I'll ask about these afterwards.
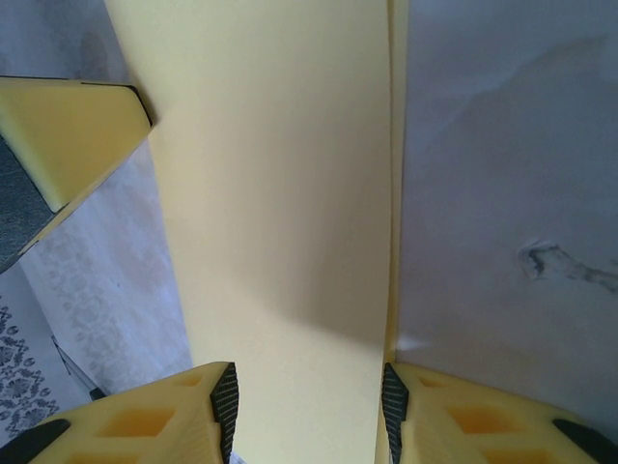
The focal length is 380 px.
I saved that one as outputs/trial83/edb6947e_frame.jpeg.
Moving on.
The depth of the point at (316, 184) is 0.086 metres.
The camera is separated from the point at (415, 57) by 0.061 metres.
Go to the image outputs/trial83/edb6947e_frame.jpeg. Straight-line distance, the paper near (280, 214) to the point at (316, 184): 0.017 metres.
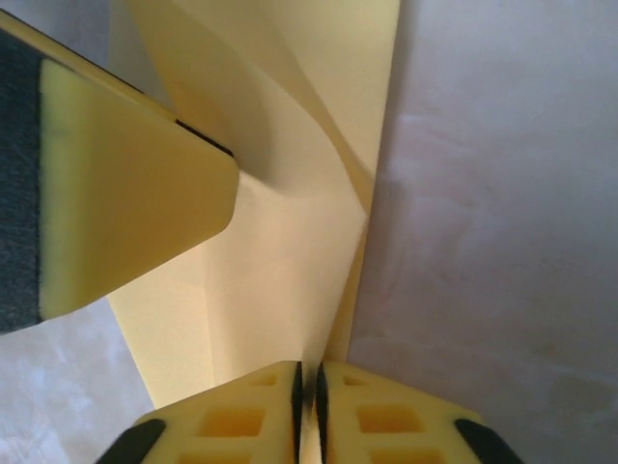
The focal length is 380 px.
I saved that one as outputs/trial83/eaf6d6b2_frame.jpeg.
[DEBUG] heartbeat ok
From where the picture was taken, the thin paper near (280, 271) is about 0.097 metres away.
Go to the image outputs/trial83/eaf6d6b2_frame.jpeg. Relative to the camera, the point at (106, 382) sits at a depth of 0.138 metres.
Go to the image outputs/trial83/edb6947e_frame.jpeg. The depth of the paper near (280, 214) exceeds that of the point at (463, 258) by 0.030 metres.
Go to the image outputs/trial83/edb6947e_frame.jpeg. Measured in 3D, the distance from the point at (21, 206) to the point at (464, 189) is 0.111 metres.
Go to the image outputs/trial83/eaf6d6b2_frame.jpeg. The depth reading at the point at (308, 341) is 0.094 metres.
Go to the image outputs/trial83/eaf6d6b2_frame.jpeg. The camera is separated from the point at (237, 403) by 0.070 metres.
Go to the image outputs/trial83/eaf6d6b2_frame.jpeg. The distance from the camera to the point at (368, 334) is 0.088 metres.
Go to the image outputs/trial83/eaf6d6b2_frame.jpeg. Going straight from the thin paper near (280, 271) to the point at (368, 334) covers 0.027 metres.
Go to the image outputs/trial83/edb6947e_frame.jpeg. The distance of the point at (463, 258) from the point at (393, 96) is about 0.031 metres.
